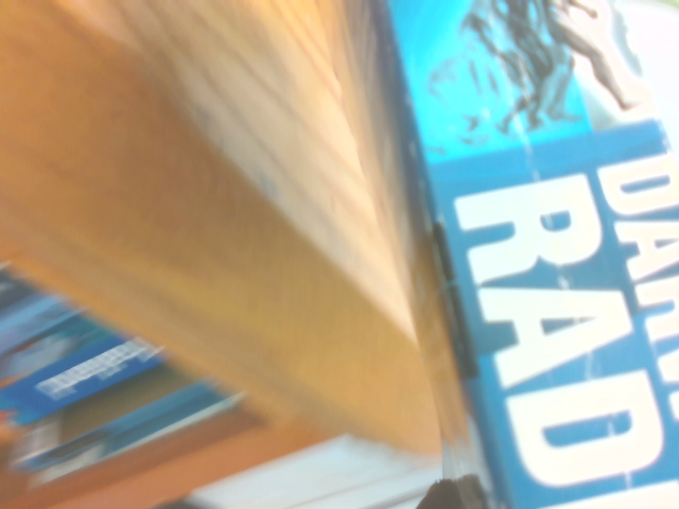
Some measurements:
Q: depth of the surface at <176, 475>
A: 33.1 cm
